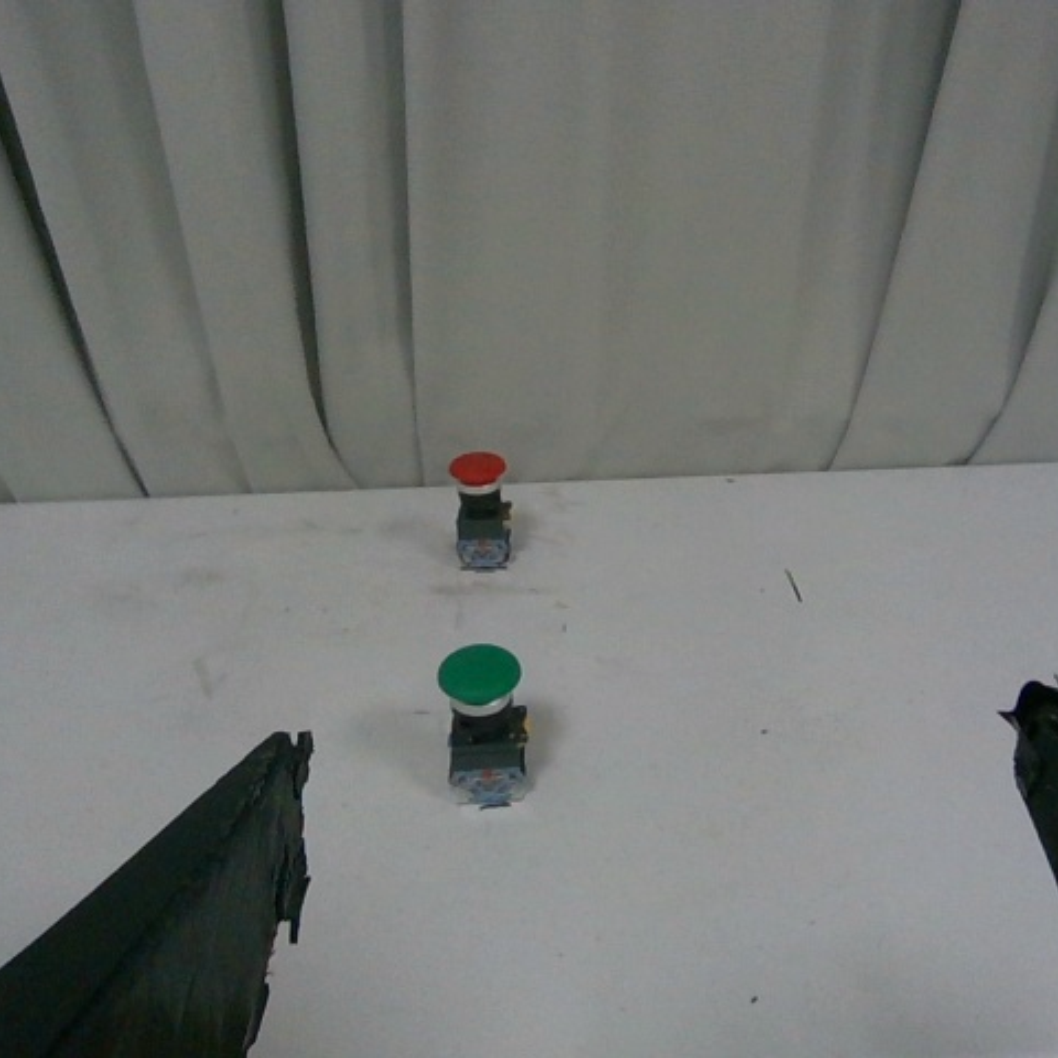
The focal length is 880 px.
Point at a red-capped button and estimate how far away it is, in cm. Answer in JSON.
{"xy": [477, 468], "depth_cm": 58.4}
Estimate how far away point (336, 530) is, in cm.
67.0
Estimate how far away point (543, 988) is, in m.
0.352
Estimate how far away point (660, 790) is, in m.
0.440
